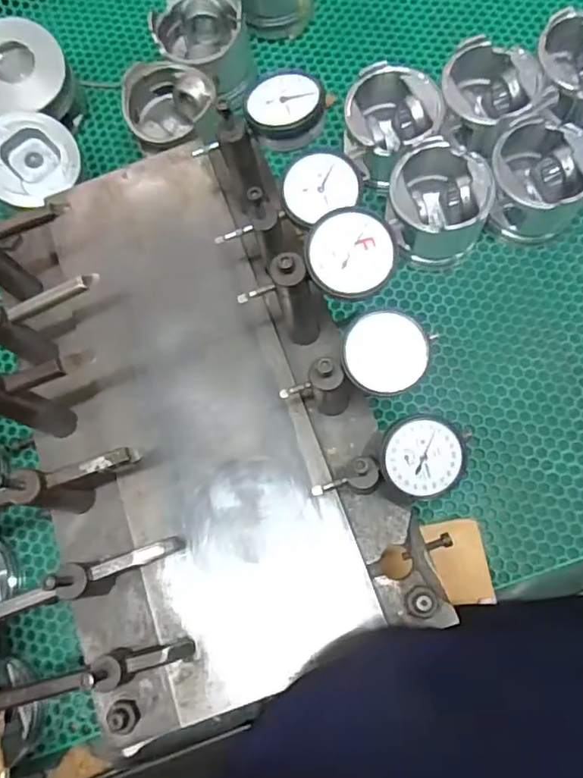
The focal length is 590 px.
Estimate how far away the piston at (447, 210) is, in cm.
56.2
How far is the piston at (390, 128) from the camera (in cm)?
59.3
